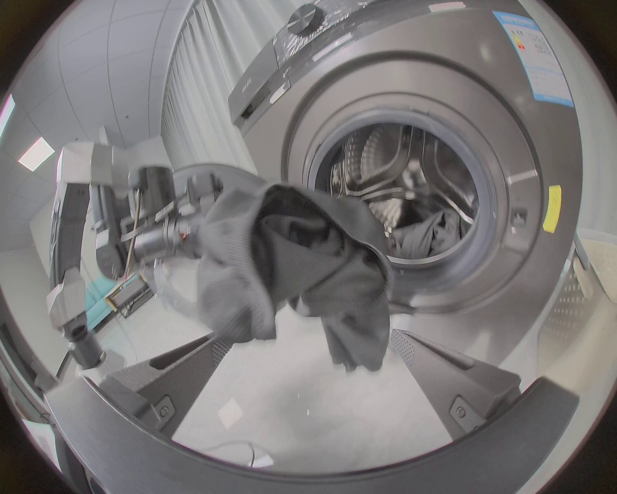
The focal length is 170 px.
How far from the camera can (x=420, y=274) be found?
291 mm

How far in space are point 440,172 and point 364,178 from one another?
242 millimetres

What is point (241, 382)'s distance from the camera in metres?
0.511

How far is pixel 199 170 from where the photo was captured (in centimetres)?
28.4

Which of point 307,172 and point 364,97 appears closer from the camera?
point 364,97

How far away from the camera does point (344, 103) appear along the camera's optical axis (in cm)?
18.9

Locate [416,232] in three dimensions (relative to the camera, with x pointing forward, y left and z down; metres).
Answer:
(0.383, -0.275, -0.039)

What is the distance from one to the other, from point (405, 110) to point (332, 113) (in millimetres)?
107

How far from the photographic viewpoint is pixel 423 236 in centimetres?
36.6

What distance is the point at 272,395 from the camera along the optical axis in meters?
0.441

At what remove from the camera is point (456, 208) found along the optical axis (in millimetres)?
367

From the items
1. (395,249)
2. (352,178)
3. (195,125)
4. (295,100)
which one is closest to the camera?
(295,100)

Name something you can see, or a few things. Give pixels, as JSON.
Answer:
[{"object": "hanging cloth", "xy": [289, 256]}]

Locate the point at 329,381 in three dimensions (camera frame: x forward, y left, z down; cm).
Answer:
(43.8, -6.5, 42.7)

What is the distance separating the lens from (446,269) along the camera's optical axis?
0.235m

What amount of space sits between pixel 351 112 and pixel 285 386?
73.0 centimetres

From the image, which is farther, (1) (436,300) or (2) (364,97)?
(1) (436,300)

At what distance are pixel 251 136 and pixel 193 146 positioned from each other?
6.597 feet
